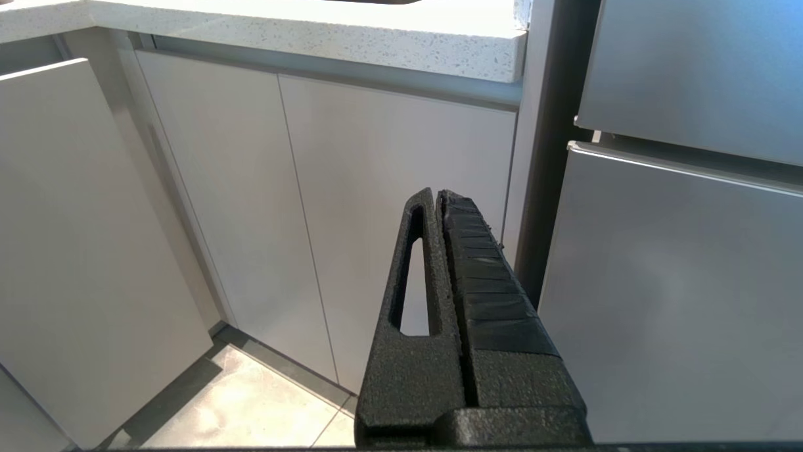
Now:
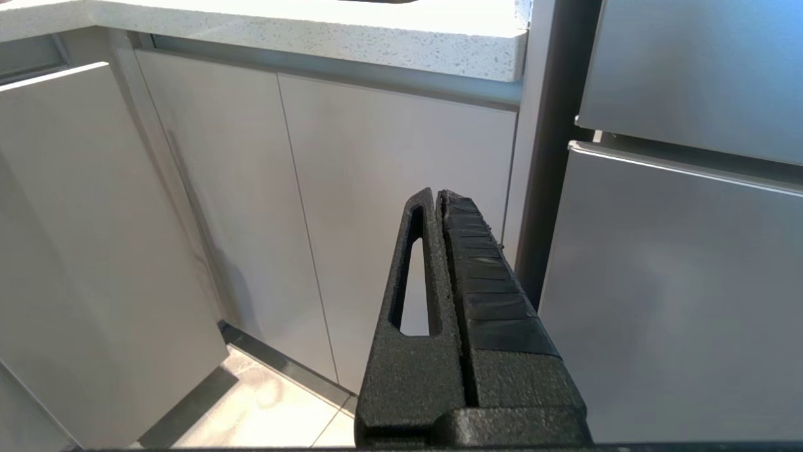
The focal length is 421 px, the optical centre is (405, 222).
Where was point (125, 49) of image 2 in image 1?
[126, 49]
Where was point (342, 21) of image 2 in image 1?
[342, 22]
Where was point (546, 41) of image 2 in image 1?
[545, 42]
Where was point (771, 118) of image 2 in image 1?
[769, 118]
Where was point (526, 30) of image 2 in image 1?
[525, 31]
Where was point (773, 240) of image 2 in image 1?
[771, 240]
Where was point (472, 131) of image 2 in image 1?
[471, 131]
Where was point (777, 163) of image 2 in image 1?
[775, 163]
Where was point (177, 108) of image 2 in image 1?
[177, 109]
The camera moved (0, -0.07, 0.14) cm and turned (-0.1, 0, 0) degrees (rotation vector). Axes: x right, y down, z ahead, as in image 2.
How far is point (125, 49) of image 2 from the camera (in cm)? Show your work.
Same point in image 1: (126, 49)
Lens distortion: small
Corrected for the turn = (126, 49) rotated by (0.1, 0, 0) degrees = (126, 48)
Parallax in x = 126 − 125 = 1 px, too small to triangulate
Estimated depth ≈ 65.9 cm
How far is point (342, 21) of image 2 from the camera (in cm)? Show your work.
Same point in image 1: (342, 22)
Lens distortion: small
Corrected for the turn = (342, 22) rotated by (0.1, 0, 0) degrees = (342, 21)
Parallax in x = 342 − 342 = 0 px, too small to triangulate
Estimated depth ≈ 41.9 cm
